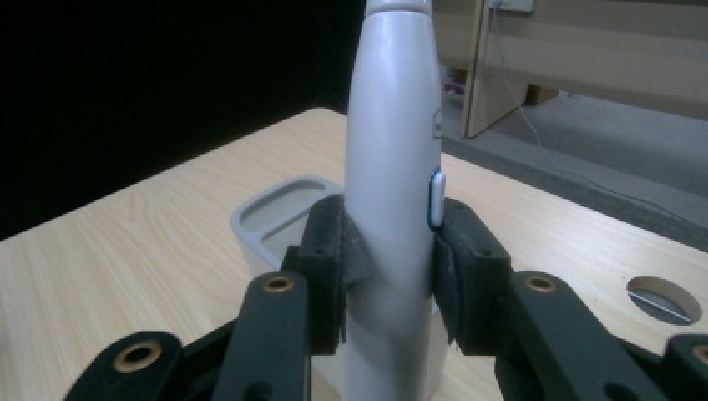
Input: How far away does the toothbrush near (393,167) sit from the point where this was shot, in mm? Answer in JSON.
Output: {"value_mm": 85}
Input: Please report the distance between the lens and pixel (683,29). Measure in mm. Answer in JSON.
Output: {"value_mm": 1091}
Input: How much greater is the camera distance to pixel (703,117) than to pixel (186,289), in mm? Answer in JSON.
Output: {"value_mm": 813}
